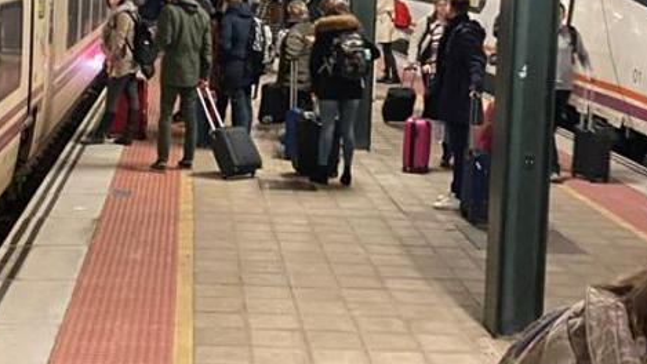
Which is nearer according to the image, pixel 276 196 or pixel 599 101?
pixel 276 196

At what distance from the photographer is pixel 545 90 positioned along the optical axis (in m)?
6.08

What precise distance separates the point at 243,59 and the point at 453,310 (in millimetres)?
5019

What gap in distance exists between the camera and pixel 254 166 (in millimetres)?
10245

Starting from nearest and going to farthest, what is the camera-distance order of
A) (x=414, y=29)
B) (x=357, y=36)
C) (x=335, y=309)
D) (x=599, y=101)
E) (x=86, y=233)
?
(x=335, y=309), (x=86, y=233), (x=357, y=36), (x=599, y=101), (x=414, y=29)

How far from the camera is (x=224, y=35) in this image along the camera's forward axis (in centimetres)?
1108

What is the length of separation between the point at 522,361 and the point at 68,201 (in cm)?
693

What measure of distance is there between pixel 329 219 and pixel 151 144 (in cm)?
349

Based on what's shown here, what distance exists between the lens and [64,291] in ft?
21.5

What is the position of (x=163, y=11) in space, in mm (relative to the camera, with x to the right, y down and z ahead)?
(-1320, -1407, 10123)

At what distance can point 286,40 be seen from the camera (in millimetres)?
11350

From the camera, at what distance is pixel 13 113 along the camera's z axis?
28.0ft

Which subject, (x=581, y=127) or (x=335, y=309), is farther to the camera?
(x=581, y=127)

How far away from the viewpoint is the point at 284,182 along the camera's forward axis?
1015cm

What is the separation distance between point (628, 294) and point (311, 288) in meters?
4.81

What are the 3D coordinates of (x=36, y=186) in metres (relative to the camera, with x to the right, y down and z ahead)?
(-2.56, 0.04, 10.86)

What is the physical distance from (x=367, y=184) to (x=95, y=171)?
226 cm

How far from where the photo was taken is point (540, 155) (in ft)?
20.1

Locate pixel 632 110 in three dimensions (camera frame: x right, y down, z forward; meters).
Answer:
(2.73, -0.63, 11.16)

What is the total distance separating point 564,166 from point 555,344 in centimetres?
936

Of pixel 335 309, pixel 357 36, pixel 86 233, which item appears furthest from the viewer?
pixel 357 36

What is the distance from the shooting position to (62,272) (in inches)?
273

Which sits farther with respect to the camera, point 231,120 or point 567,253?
point 231,120
